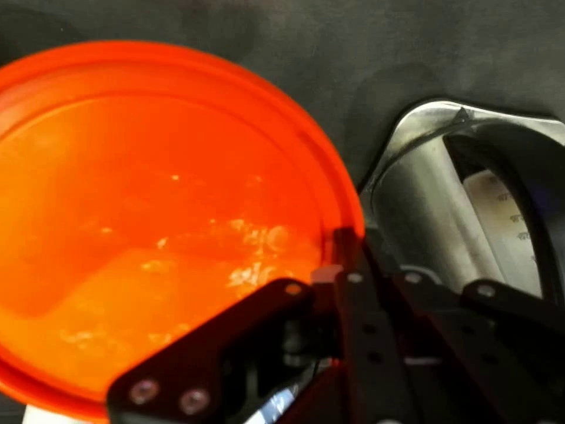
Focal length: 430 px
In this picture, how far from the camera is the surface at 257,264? About 16.8 centimetres
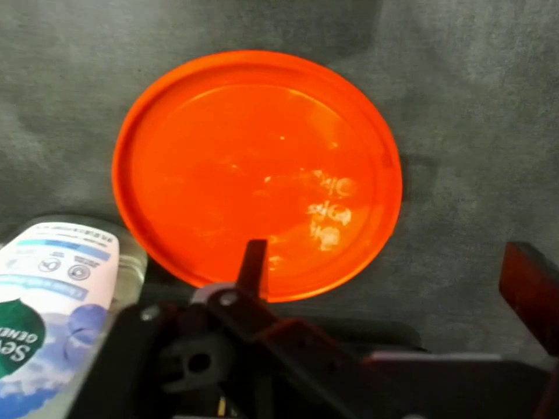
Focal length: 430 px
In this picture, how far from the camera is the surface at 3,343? About 18.4 centimetres
